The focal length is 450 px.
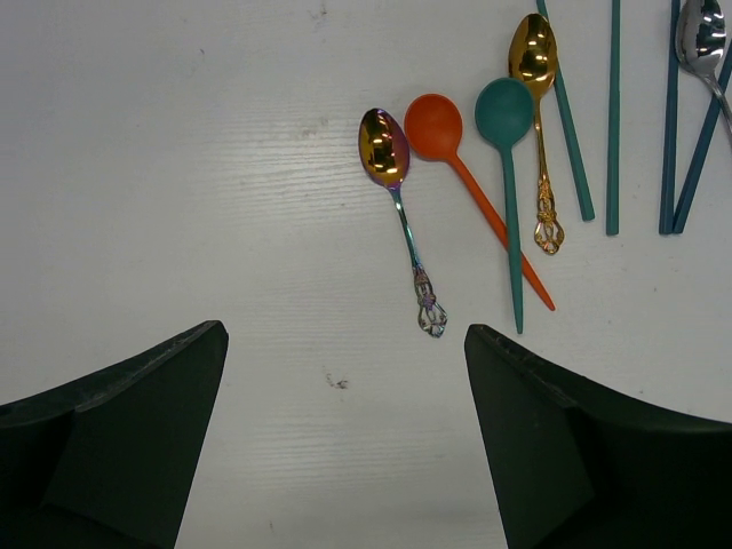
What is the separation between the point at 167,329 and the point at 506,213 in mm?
260

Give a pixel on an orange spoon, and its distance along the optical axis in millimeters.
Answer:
[440,132], 307 millimeters

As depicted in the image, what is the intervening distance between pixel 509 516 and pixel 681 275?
0.29 m

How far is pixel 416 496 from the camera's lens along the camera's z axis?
0.32m

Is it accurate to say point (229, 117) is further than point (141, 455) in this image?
Yes

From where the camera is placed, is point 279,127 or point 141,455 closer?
point 141,455

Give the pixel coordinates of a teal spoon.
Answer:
(504, 114)

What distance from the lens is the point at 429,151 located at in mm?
312

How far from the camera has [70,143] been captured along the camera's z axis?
0.33 m

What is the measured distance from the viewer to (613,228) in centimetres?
31.0

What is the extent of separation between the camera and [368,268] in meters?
0.32

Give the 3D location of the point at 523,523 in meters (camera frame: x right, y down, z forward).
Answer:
(0.036, 0.054, 0.099)

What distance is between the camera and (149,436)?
0.10 m

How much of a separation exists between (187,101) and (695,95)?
1.203 feet

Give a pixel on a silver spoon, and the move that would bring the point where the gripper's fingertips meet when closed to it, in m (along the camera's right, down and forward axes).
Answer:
(700, 34), offset (0.233, -0.183, 0.148)

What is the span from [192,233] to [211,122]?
8.3 cm

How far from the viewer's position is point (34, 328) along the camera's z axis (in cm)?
33.1

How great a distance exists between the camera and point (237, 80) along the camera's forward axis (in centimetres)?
32.7

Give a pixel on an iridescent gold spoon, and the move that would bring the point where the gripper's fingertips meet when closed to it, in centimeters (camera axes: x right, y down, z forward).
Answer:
(395, 195), offset (2.9, -7.9, 17.0)

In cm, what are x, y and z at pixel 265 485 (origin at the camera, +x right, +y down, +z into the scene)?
(-7.0, 14.8, 32.3)
